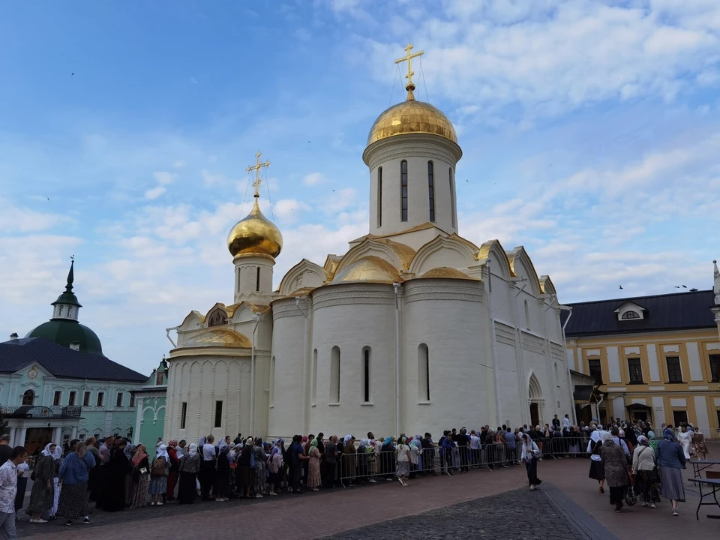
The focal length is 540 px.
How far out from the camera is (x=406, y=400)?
1755cm

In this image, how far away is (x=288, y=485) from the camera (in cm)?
1258

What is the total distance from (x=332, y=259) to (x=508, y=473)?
1248 cm

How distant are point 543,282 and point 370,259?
9167 mm

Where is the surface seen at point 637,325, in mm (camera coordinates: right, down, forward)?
(16778, 3328, 32844)

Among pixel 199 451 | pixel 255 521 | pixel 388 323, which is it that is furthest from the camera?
pixel 388 323

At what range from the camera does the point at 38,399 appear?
3838 centimetres

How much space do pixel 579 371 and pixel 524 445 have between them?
24.6m

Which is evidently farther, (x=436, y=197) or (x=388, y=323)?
(x=436, y=197)

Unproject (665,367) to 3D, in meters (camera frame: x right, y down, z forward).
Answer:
(17.44, 5.59, 31.05)

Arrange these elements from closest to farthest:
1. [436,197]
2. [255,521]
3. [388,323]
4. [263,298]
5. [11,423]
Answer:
[255,521] < [388,323] < [436,197] < [263,298] < [11,423]

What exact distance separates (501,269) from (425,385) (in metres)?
5.64

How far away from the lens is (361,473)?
13.0 m

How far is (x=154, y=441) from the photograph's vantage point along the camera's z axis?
1142 inches

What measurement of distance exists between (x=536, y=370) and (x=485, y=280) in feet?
17.8

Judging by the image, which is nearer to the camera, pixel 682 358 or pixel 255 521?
pixel 255 521

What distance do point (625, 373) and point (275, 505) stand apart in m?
28.0

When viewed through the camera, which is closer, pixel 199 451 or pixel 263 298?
pixel 199 451

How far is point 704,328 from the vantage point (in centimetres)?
3038

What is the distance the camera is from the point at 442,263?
1973 centimetres

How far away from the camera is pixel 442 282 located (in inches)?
709

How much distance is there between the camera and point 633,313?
33.4 metres

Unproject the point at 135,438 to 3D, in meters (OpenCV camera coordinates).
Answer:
(-12.56, 9.41, 30.41)
